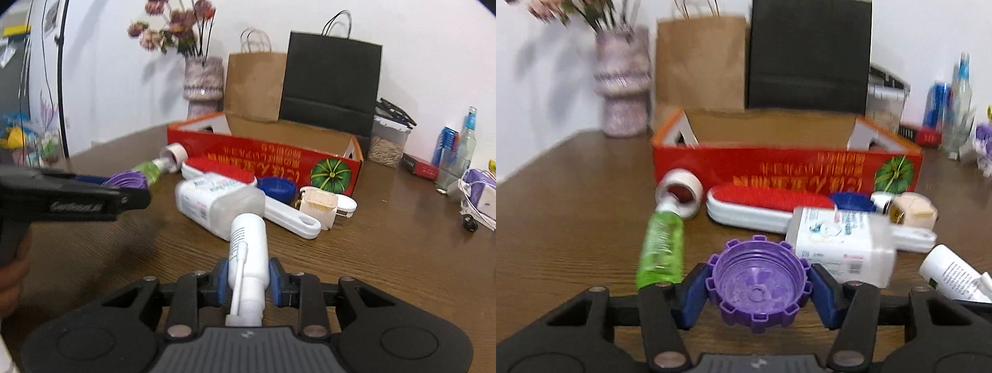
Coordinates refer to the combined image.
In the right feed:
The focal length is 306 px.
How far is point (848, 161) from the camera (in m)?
0.339
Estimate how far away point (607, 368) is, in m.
0.051
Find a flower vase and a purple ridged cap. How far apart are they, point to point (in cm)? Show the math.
Flower vase: pixel (621, 86), depth ≈ 56.0 cm
Purple ridged cap: pixel (757, 282), depth ≈ 14.9 cm
Offset in the image plane ≈ 39.6 cm
Depth offset = 56.0 − 14.9 = 41.1 cm
Distance = √(offset in the image plane² + depth offset²) = √(39.6² + 41.1²) = 57.1 cm
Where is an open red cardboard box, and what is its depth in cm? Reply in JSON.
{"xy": [787, 164], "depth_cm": 33.3}
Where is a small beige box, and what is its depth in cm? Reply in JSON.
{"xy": [913, 211], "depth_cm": 28.6}
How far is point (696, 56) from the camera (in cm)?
60.3
